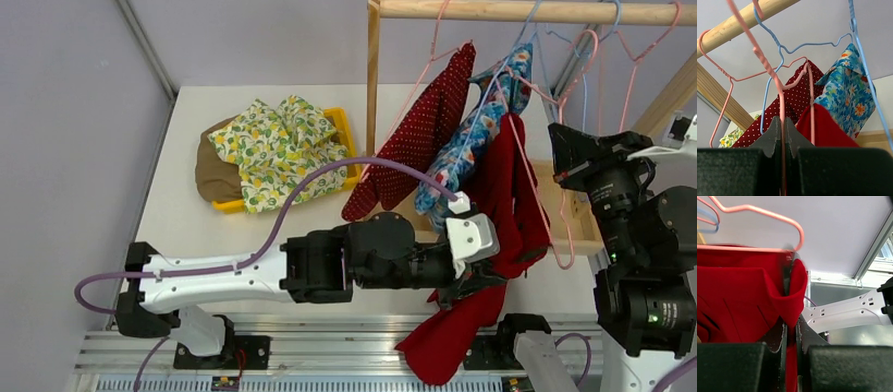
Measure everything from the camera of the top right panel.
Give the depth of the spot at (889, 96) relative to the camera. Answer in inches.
27.1 in.
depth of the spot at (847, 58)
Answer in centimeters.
38.0 cm.
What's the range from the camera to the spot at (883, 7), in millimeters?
580 mm.
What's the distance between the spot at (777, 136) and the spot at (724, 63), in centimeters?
83.2 cm.
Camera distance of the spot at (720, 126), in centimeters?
110.0 cm.
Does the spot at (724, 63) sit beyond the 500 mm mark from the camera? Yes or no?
Yes.
